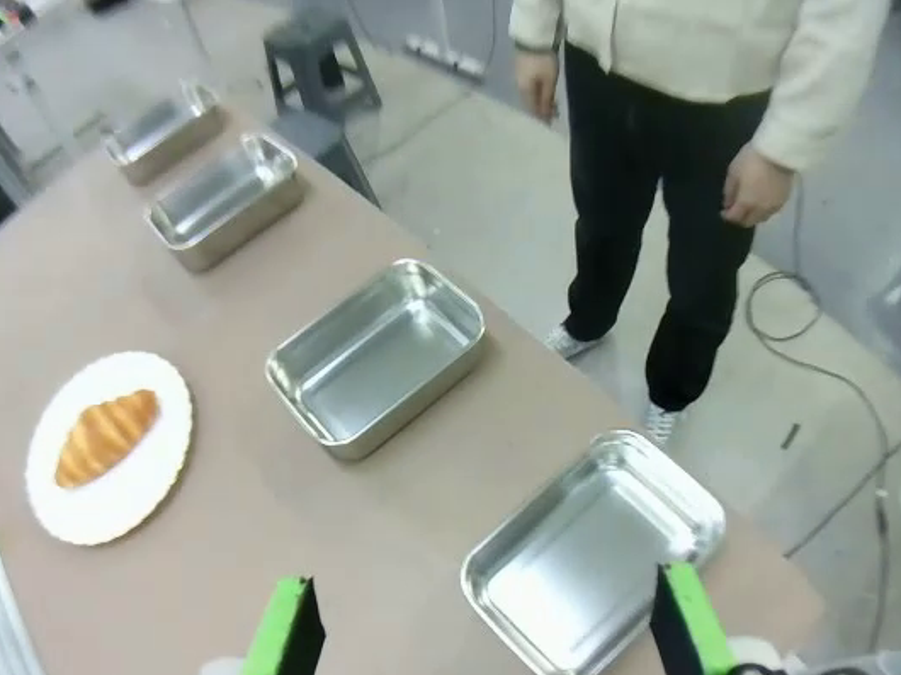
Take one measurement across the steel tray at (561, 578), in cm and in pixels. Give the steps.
True size ≈ 18.9 cm
Opposite edges: (505, 642), (683, 471)
Size in the image = √((683 − 505)² + (642 − 471)²) = 247 px
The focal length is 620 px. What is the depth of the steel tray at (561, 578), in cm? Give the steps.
Distance from the camera = focal length × true size ÷ size in the image = 620 × 18.9 ÷ 247 = 47.4 cm
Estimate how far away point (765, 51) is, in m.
0.580
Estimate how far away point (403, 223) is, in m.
1.940
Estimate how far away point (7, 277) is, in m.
0.759
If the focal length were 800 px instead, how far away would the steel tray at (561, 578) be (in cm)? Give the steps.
Distance from the camera = focal length × true size ÷ size in the image = 800 × 18.9 ÷ 247 = 61.2 cm
